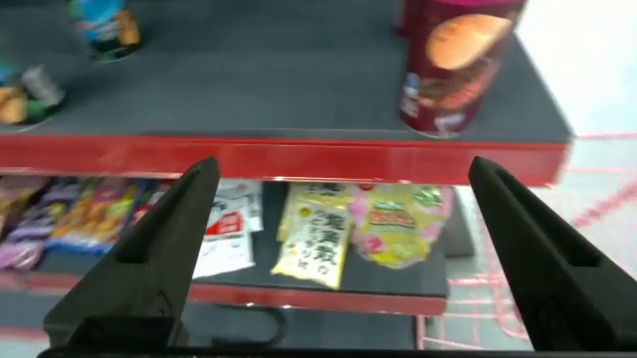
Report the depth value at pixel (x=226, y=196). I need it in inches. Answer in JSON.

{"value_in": 28.0}

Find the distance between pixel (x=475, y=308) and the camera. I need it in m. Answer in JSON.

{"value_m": 1.015}

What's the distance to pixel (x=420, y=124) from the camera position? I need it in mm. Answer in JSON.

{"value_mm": 266}

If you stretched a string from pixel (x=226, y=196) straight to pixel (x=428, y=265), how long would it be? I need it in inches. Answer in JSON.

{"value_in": 17.5}

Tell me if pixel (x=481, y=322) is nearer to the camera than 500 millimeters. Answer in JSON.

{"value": false}

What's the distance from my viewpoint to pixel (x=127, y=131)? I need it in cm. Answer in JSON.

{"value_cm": 30.7}

